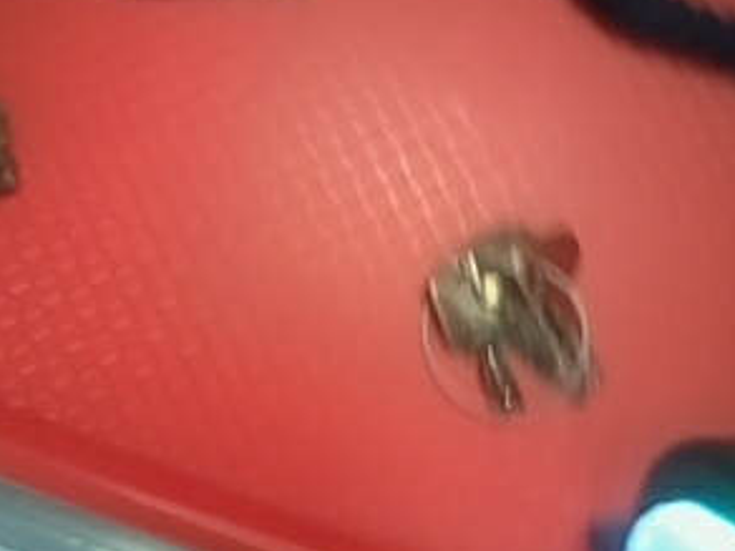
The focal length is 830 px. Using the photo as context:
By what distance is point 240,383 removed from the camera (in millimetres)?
268

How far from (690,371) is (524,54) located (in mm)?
122

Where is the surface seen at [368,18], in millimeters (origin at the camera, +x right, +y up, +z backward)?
(1, 87, -282)

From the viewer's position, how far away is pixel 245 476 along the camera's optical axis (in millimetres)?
267

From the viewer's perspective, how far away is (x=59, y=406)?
10.32 inches

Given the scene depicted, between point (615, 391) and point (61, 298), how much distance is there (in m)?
0.185

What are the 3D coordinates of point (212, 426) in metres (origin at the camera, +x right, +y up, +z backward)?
(-0.050, -0.049, -0.267)

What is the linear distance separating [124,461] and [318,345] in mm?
72

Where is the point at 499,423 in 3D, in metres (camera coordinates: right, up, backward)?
(0.044, -0.049, -0.275)

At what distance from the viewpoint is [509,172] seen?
28.3cm

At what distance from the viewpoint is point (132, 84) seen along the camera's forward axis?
272 millimetres

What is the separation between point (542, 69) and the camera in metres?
0.287

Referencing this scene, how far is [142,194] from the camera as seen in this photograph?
27.0cm

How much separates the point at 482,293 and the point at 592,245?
0.042 m

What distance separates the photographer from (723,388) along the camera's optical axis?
28.3 cm

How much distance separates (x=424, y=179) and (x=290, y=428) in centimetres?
9.3

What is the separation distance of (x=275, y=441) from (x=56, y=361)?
7.5cm

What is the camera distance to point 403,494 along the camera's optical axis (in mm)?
271
